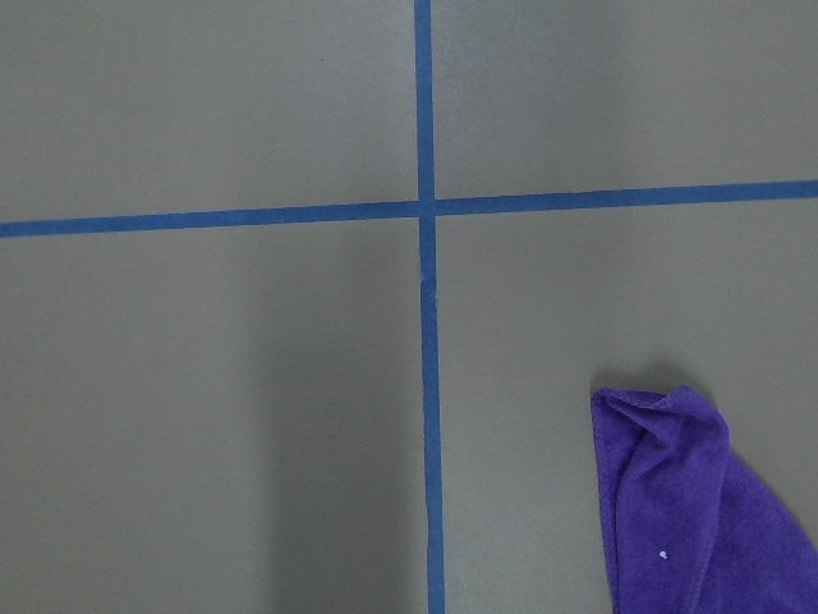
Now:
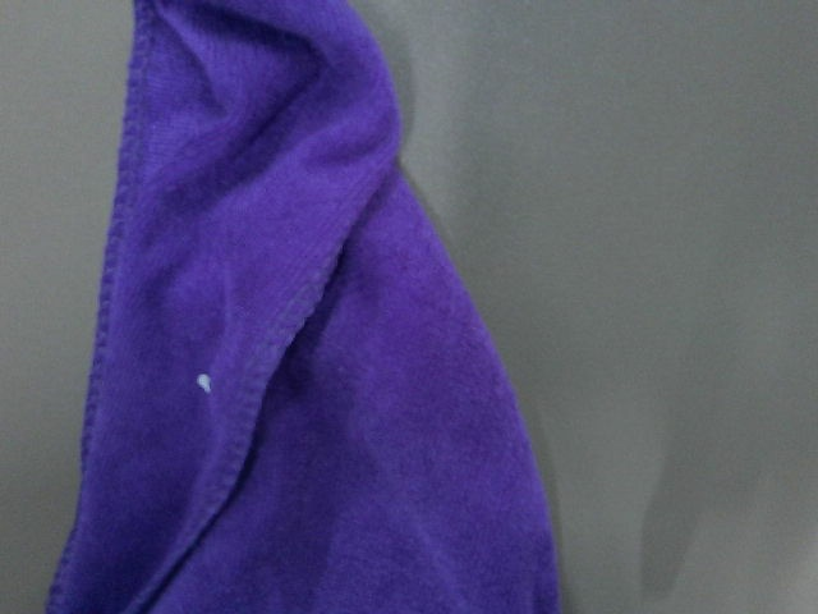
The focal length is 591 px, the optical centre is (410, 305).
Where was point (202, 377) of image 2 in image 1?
[662, 552]
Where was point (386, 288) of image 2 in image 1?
[739, 501]
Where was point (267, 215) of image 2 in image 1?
[687, 483]
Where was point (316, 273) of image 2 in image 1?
[716, 504]
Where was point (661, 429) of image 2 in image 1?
out of view
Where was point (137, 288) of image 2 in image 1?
[627, 519]
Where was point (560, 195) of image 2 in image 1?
[799, 443]
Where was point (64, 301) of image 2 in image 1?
[587, 529]
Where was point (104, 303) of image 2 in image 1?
[606, 527]
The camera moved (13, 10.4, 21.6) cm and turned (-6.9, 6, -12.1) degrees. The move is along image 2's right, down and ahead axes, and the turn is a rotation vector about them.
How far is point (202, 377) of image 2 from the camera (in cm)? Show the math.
Same point in image 1: (662, 552)
Lens distortion: small
With the camera's turn undone = (662, 552) rotated by (6.9, -6, 12.1) degrees = (538, 503)
Parallax in x = 538 − 202 = 336 px
Pixels from centre = 538 − 410 = 128 px
Depth = (focal length × move right − pixels from centre × move ahead) / parallax = (591 × 13 − 128 × 21.6) / 336 = (7683 − 2764.8) / 336 = 4918.2 / 336 = 14.6 cm
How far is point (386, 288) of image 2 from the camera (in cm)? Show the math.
Same point in image 1: (739, 501)
Lens distortion: small
With the camera's turn undone = (739, 501) rotated by (6.9, -6, 12.1) degrees = (616, 470)
Parallax in x = 616 − 386 = 230 px
Pixels from centre = 616 − 410 = 206 px
Depth = (focal length × move right − pixels from centre × move ahead) / parallax = (591 × 13 − 206 × 21.6) / 230 = (7683 − 4449.6) / 230 = 3233.4 / 230 = 14.1 cm
